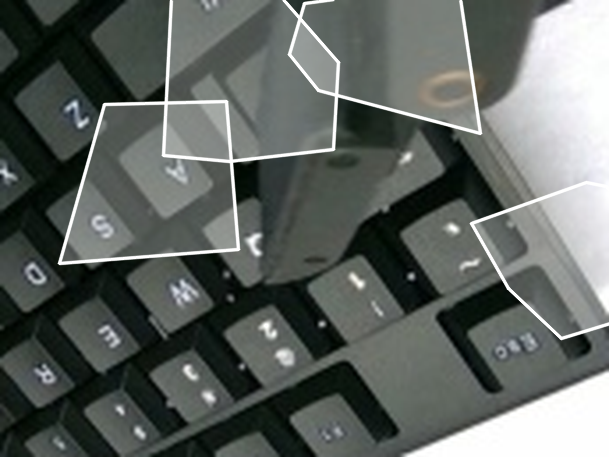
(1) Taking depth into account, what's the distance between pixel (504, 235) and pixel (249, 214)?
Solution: Around 1.7 in, point to point.
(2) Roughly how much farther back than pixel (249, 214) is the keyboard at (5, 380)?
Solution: Around 1.0 in deeper.
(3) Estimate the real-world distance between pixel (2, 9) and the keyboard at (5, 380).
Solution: Best guess: 3.1 in.
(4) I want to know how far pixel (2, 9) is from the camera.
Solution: Somewhere near 5.1 in.
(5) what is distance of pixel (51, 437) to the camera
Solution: 6.3 in, roughly.
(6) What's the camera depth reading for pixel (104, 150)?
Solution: Pixel (104, 150) sits about 5.5 in away.
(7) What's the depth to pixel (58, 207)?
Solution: I'd say 5.5 in.
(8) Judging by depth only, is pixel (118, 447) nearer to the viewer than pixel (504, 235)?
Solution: no
